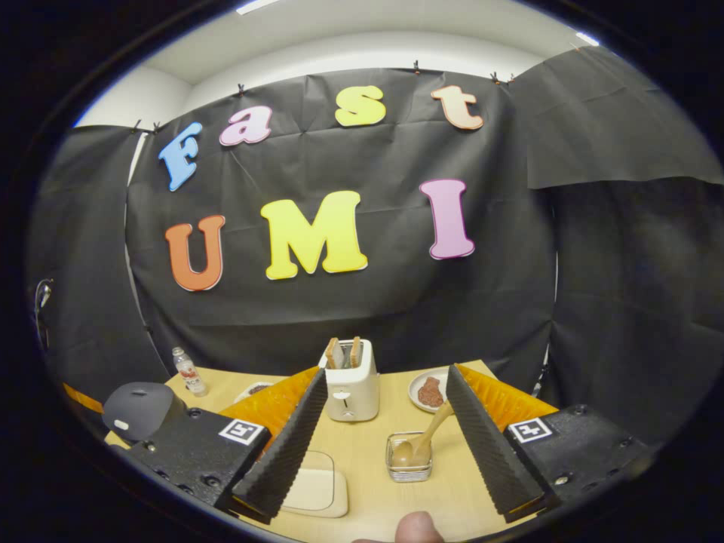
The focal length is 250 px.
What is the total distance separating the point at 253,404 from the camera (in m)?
0.091

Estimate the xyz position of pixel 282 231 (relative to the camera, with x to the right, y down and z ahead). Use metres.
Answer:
(-0.283, -0.161, 0.817)

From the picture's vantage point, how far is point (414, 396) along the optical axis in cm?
54.9

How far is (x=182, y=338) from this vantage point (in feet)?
2.645

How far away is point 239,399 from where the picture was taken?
0.572 meters

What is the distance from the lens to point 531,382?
807 mm

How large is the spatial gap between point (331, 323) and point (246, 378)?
0.393 meters

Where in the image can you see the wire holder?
(409, 466)

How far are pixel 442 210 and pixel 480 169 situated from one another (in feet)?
0.862

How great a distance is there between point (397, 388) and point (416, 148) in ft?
3.050

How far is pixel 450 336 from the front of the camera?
823mm

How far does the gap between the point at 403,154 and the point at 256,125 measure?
24.78 inches

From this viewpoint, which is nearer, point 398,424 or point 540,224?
point 398,424

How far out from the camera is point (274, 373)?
831 millimetres

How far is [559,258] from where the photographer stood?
2.358ft

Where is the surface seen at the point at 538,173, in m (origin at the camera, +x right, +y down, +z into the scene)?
(0.661, -0.435, 0.671)

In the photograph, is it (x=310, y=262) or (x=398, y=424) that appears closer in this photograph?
(x=398, y=424)
